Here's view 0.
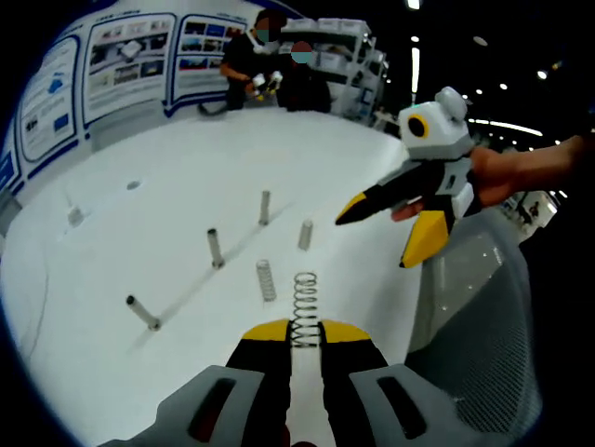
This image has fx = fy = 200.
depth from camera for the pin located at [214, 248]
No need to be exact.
I'd estimate 21 centimetres.

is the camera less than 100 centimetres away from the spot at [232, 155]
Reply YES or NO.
YES.

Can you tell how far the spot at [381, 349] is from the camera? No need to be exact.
Roughly 18 centimetres.

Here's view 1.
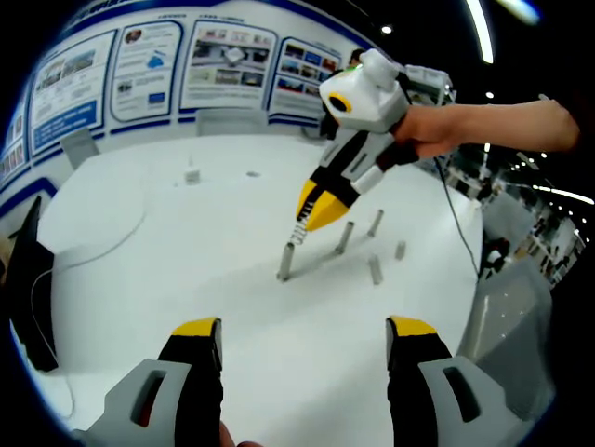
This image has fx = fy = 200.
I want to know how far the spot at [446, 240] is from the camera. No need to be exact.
Roughly 46 centimetres.

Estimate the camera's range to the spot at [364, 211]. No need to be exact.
47 centimetres or so.

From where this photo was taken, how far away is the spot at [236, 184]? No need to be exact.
Roughly 45 centimetres from the viewpoint.

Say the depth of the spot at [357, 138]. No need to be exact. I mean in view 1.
Around 20 centimetres.

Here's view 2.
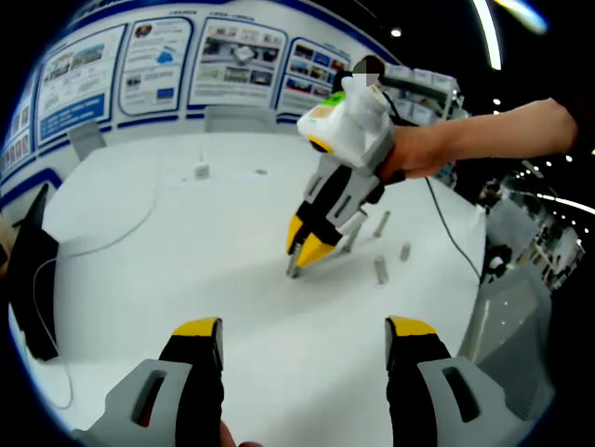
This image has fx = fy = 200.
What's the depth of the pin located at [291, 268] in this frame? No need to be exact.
Roughly 25 centimetres.

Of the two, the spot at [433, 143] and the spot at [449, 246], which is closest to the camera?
Going with the spot at [433, 143].

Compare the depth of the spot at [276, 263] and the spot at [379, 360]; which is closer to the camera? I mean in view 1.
That would be the spot at [379, 360].

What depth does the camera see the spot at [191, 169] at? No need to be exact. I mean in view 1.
Looks like 39 centimetres.

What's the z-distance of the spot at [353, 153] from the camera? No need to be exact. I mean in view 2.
It's about 15 centimetres away.

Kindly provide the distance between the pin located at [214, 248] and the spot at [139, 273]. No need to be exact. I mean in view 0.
roughly 12 centimetres

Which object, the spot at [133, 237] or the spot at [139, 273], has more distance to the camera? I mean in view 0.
The more distant is the spot at [133, 237].

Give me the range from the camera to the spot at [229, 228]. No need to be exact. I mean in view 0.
About 29 centimetres.

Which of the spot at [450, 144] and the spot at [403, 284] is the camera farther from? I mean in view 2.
The spot at [403, 284] is further.

